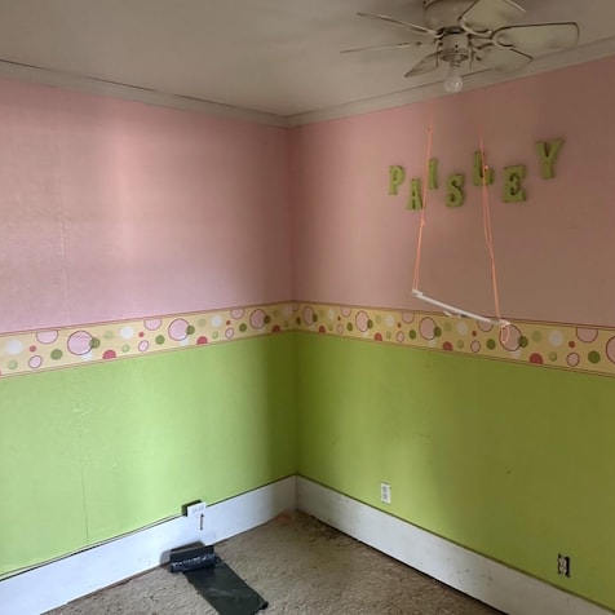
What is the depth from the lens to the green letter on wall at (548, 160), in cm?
212.1
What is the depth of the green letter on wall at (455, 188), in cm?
243.6
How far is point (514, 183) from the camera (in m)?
2.230
